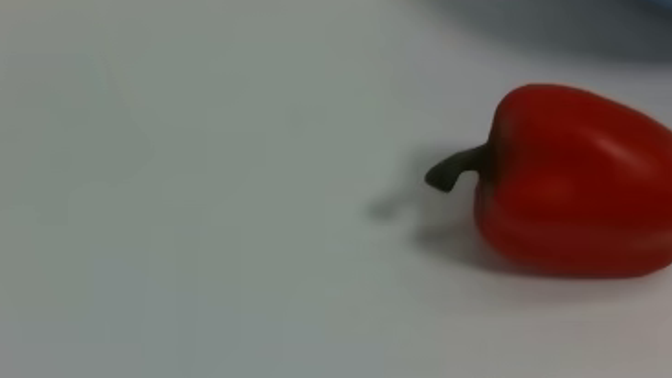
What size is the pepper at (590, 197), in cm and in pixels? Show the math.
Physical size: about 8.9 cm
Opposite edges: (500, 107), (659, 266)
Size in pixels = sqrt((659 - 500)^2 + (266 - 107)^2) = 225 px
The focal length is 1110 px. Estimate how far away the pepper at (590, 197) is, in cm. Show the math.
Distance from the camera = focal length * physical size / size in pixels = 1110 * 8.9 / 225 = 43.9 cm
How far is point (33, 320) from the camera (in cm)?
45.5
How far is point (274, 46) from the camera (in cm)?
55.3
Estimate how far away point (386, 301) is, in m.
0.45
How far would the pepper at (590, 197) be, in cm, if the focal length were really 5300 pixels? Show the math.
Distance from the camera = focal length * physical size / size in pixels = 5300 * 8.9 / 225 = 209.6 cm
